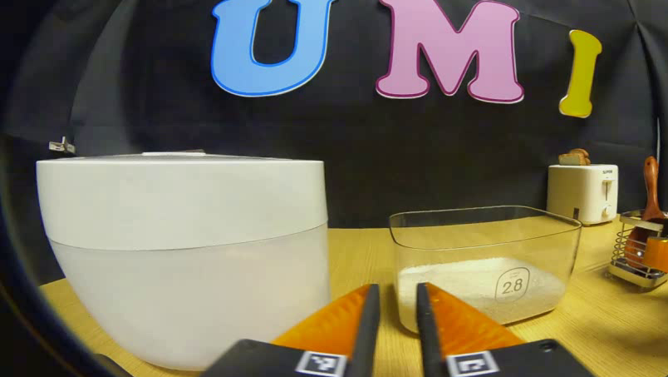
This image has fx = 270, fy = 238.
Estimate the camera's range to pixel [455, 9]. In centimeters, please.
Estimated at 43.2 centimeters.

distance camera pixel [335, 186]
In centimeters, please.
Estimated at 60.2 centimeters.

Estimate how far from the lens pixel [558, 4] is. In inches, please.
14.1 inches.

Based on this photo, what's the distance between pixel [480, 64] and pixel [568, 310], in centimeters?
Somewhere around 56.4 centimeters.

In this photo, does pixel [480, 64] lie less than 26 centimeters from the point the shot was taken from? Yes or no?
no

